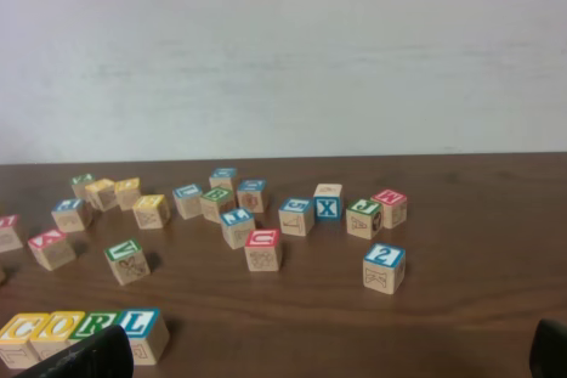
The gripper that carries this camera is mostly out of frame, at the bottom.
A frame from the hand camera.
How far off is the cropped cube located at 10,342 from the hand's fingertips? 12.2 in.
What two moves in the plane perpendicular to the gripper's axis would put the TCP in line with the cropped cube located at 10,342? Left: 9.2 in; down: 5.3 in.
